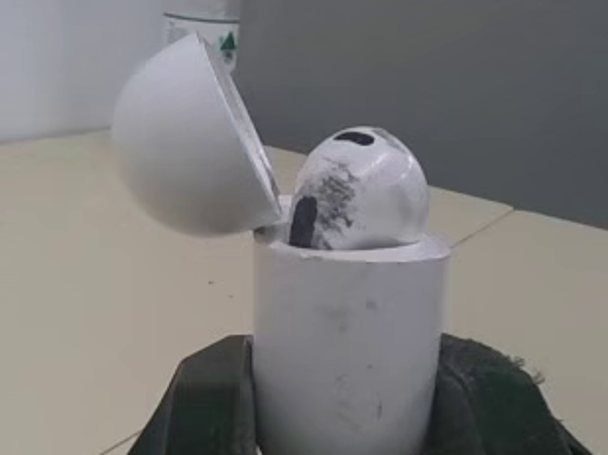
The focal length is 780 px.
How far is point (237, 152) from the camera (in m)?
0.073
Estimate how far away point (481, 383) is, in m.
0.078
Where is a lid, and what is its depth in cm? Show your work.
Position in the image: (189, 156)
Edge pixels: (147, 63), (225, 233)
Span in pixels = √((225 − 147)² + (233 − 63)²) = 187 px
Physical span ≈ 1.9 cm
Distance = focal length × physical span ÷ span in pixels = 780 × 1.9 ÷ 187 = 7.9 cm
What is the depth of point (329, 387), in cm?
7.8
